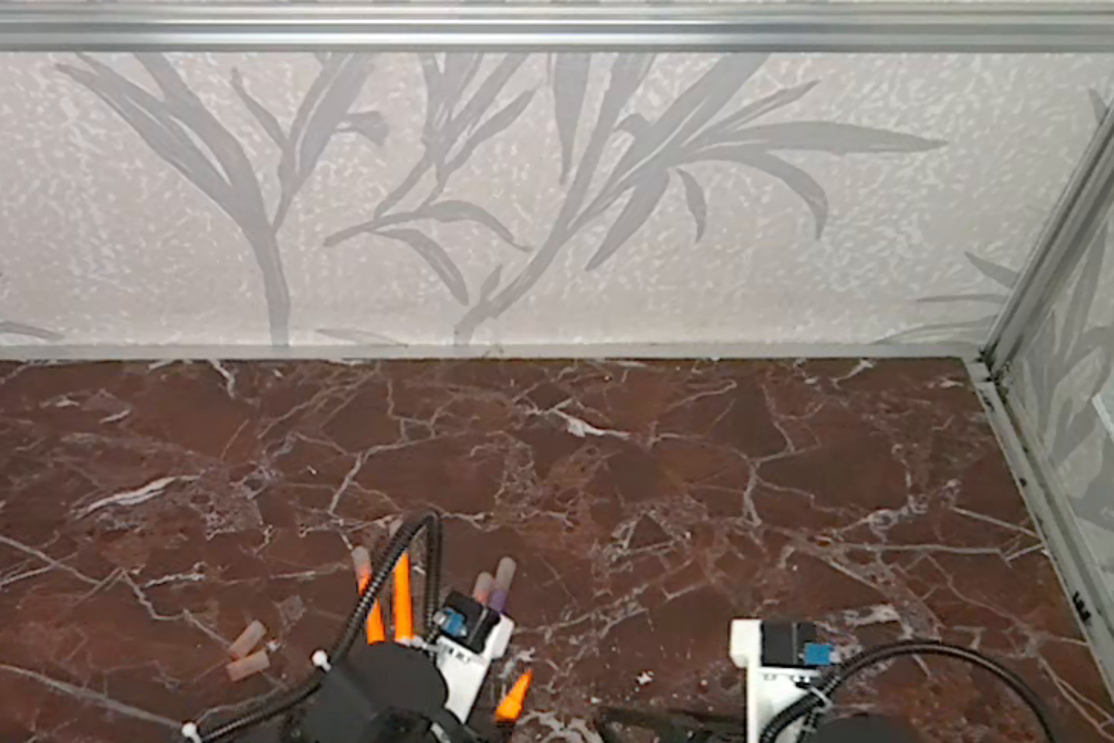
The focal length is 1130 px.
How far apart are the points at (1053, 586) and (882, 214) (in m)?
0.401
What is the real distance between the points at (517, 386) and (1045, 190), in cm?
56.3
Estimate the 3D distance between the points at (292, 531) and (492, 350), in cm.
33.1
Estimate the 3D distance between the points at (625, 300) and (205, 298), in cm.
46.0
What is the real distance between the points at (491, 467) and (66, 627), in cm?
43.8
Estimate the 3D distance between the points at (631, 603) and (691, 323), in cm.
37.3
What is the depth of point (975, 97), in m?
1.049
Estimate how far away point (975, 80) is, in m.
1.034
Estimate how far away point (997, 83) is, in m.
1.042
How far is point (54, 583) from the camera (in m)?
1.054
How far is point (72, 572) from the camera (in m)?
1.061
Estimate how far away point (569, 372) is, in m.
1.227
